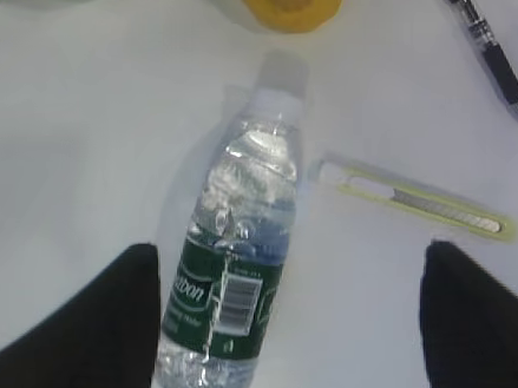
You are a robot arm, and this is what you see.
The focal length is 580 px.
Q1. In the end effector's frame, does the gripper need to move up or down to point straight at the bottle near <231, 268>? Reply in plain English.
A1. In the gripper's frame, the vertical direction toward the bottle near <231, 268> is down.

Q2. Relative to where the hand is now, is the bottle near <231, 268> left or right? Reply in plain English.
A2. Relative to the gripper, the bottle near <231, 268> is on the left.

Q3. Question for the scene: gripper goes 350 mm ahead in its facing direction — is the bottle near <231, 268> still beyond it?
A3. No.

